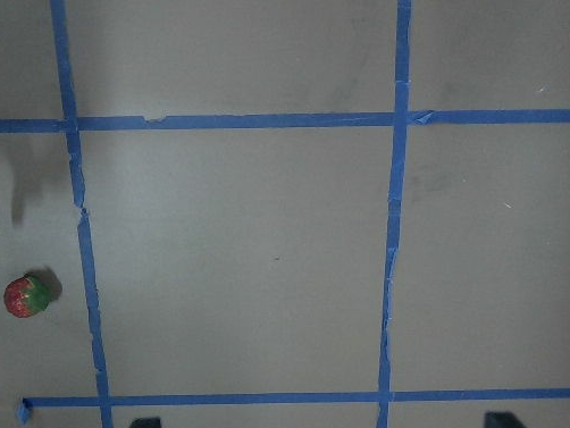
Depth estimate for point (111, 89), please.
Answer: Depth: 15.1 in.
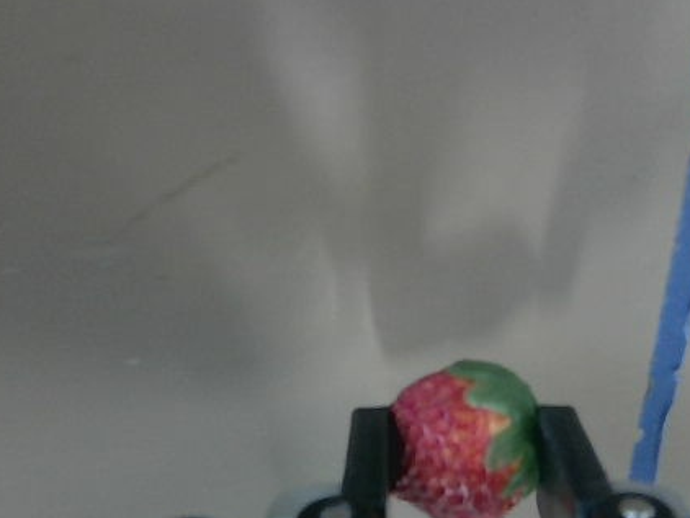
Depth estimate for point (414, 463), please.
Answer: Depth: 5.4 in.
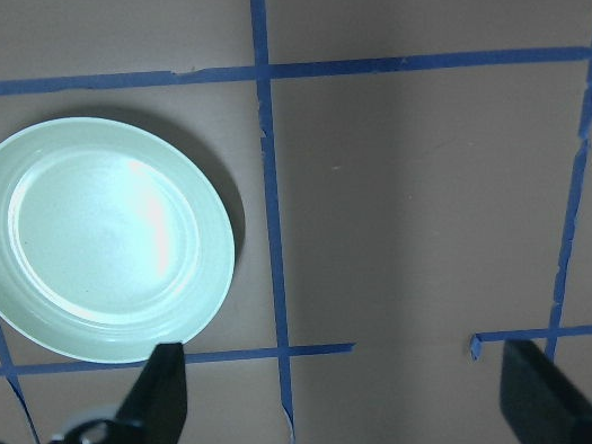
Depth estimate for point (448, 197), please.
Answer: Depth: 16.1 in.
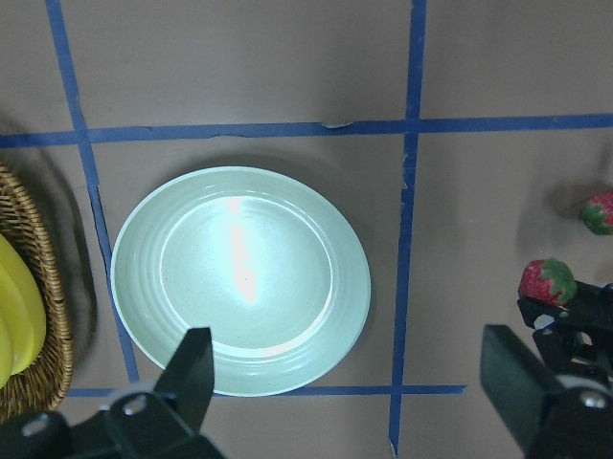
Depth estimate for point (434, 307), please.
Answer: Depth: 14.6 in.
